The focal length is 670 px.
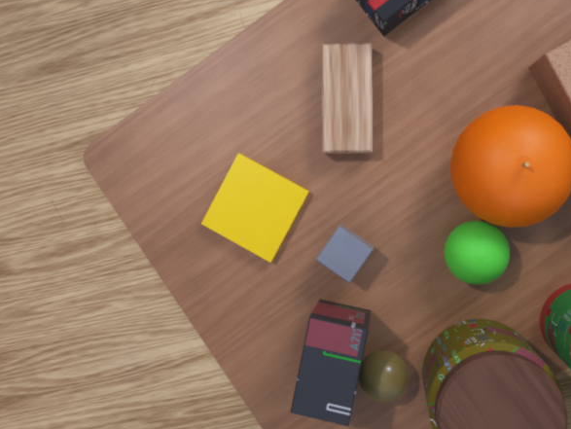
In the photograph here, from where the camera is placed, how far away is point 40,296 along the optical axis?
0.520m

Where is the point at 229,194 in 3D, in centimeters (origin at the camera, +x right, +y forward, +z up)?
(-4.0, 48.4, 1.5)

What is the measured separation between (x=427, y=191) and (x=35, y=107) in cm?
30.0

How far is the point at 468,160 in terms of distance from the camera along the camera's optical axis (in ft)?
1.340

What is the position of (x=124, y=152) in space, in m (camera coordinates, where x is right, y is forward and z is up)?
(-0.119, 0.503, 0.046)

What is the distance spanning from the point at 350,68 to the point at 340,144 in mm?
52

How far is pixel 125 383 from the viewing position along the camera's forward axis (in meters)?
0.512

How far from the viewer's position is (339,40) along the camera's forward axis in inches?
18.74

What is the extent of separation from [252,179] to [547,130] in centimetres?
20.1

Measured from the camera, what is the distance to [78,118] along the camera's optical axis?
1.670 feet

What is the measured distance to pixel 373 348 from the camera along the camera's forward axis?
0.482 meters

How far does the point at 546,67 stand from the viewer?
0.419m

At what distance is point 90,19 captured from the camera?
19.85 inches
